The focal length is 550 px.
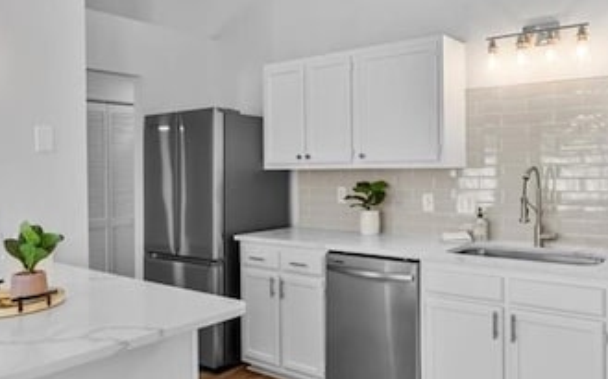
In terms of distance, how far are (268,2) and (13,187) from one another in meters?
2.58

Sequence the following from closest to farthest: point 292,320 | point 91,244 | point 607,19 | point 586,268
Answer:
point 586,268
point 607,19
point 292,320
point 91,244

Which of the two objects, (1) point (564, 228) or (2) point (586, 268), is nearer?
(2) point (586, 268)

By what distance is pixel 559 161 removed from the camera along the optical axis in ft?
9.95

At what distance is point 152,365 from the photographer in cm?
180

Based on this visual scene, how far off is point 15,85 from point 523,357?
2.80 m

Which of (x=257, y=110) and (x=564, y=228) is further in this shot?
(x=257, y=110)

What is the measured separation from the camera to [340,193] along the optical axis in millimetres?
4120

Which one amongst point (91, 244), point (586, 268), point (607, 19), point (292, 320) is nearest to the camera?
point (586, 268)

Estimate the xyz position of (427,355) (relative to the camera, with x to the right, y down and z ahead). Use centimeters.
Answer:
(68, 89, 291)

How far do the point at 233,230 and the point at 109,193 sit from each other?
4.25ft

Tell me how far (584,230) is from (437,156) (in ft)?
3.05

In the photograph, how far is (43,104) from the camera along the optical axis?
9.66 feet

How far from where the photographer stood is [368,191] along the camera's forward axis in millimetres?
3762

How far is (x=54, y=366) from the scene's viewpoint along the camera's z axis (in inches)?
54.1

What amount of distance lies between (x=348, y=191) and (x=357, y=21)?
49.2 inches

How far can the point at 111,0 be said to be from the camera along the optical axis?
17.4 feet

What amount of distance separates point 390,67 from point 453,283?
141 centimetres

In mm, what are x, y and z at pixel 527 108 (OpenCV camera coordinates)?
(1342, -486, 3163)

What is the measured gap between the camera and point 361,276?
3.17 meters

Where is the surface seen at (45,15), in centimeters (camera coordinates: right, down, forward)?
(-131, -89, 295)

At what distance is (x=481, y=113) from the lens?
336 centimetres

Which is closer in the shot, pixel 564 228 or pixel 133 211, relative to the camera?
pixel 564 228
